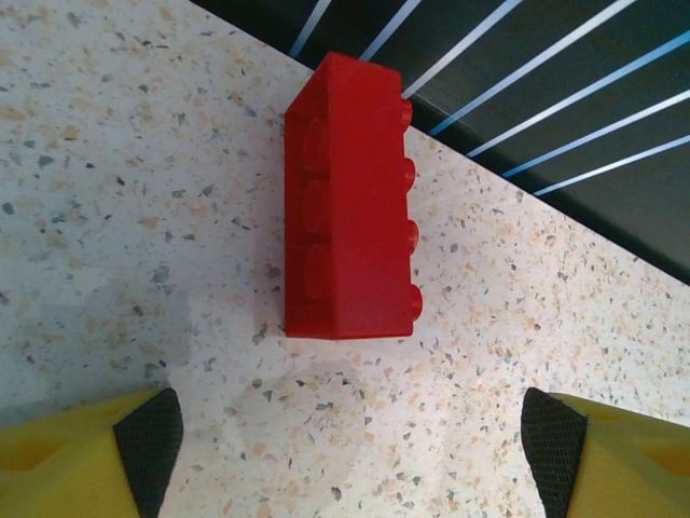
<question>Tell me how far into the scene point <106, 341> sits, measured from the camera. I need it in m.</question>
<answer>0.093 m</answer>
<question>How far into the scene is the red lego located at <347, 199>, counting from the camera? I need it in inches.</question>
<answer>3.7 in</answer>
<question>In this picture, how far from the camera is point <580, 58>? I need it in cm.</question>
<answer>10.9 cm</answer>
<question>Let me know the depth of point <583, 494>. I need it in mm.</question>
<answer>70 mm</answer>
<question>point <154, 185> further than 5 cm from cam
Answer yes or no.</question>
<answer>Yes</answer>
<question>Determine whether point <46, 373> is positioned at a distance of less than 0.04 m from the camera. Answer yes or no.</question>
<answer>No</answer>
